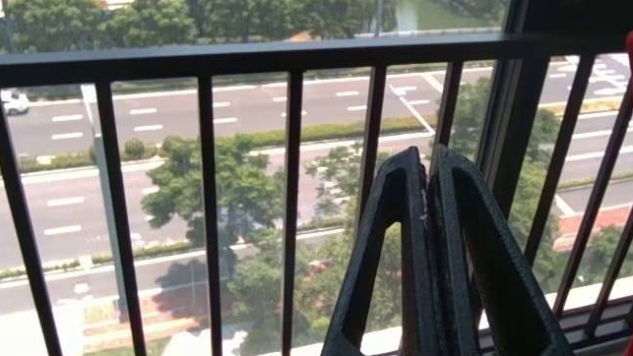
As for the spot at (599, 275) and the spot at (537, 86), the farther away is the spot at (599, 275).
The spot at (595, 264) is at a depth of 138 centimeters.
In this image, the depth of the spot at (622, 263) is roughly 141 centimeters.
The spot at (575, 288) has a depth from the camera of 140 centimeters.
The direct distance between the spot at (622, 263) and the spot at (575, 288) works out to 13 centimeters.
